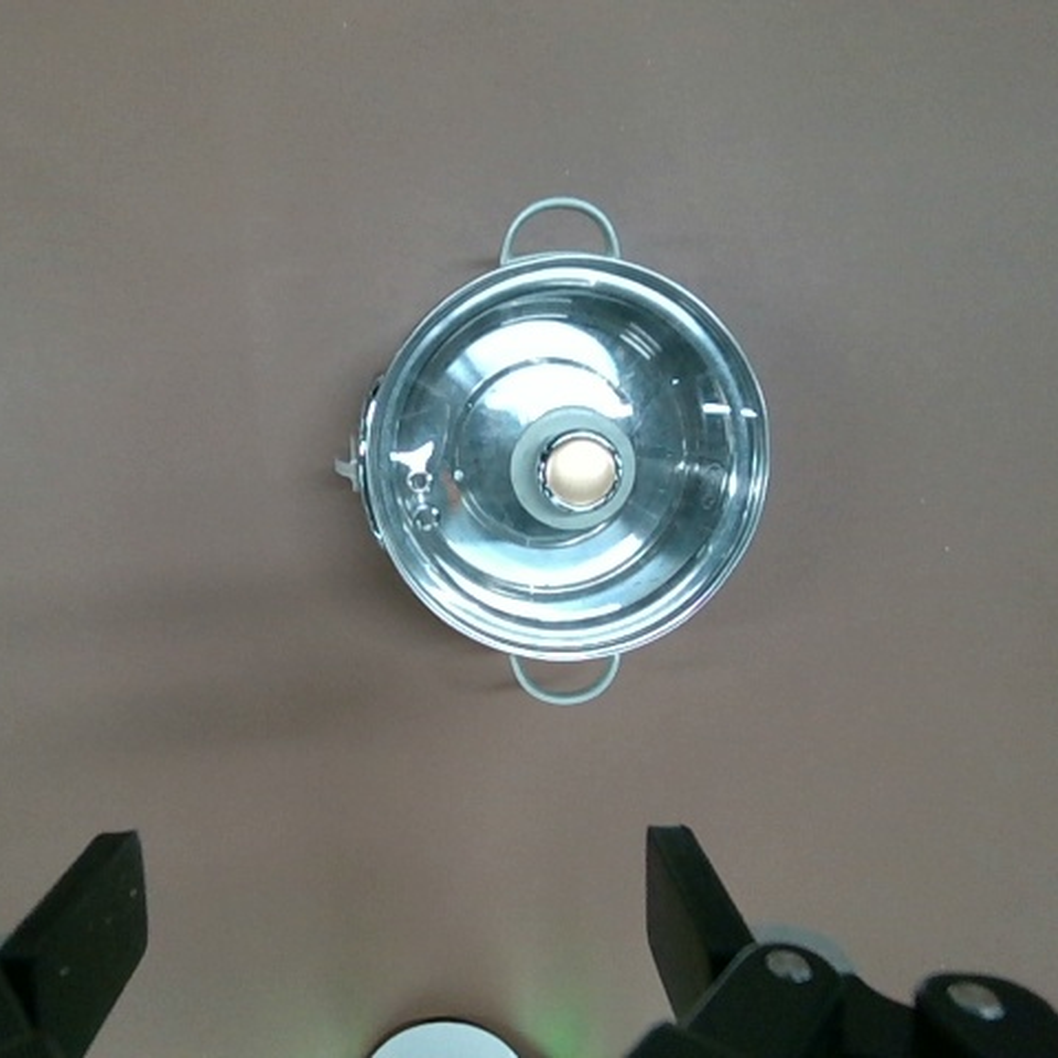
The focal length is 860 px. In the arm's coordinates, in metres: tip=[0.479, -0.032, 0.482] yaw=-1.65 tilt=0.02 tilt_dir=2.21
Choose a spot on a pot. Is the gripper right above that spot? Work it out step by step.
Pot: pixel (558, 463)
Where the gripper would land: (439, 547)
Gap right in the image ≈ 0.067 m
Gap up in the image ≈ 0.056 m
Image right, in the arm's axes = (cos(yaw), sin(yaw)) = (cos(-1.65), sin(-1.65)) = (-0.079, -0.997)
Image up, in the arm's axes = (-sin(yaw), cos(yaw)) = (0.997, -0.079)
Move = gap right × image right + gap up × image up = 0.067 × (-0.079, -0.997) + 0.056 × (0.997, -0.079) = (0.051, -0.071) m
Goal = tip + move = (0.479, -0.032) + (0.051, -0.071) = (0.530, -0.103) m
Distance to move = √(0.051² + (-0.071)²) = 0.087 m
Lined up (within 0.02 m)? 0.087 ≥ 0.02, so no
